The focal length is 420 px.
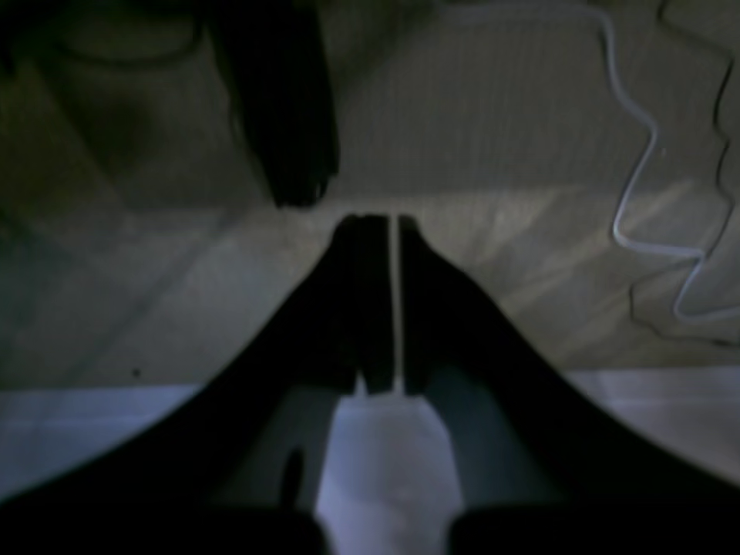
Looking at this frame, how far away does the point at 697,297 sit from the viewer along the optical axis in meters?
0.936

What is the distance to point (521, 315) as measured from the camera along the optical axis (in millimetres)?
991

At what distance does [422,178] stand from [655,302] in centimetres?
67.5

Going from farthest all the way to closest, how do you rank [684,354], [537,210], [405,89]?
1. [684,354]
2. [537,210]
3. [405,89]

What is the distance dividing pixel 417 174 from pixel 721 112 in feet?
1.494

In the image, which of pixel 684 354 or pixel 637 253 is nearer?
pixel 637 253

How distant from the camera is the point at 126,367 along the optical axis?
1.171 metres

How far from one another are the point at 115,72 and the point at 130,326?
632mm

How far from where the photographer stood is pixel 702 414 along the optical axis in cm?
118.9

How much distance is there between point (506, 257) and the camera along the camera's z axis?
2.746 feet

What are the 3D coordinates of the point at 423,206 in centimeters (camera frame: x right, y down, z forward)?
(9.5, -12.4, 73.9)

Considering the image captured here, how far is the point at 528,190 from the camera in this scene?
709 mm

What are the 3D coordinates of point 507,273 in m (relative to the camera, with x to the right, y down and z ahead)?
(0.291, -0.009, 0.875)

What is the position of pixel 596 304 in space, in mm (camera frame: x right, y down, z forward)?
(528, 62, 957)

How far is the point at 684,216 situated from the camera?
748 millimetres

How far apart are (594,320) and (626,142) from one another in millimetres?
512

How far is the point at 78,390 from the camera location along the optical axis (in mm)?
1280

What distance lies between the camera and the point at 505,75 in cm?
55.9

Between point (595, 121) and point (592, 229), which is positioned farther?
point (592, 229)

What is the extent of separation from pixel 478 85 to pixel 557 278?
1.592 ft

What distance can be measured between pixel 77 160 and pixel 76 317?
0.468 metres

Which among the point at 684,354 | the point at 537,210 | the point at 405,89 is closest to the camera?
the point at 405,89

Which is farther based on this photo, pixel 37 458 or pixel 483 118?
pixel 37 458
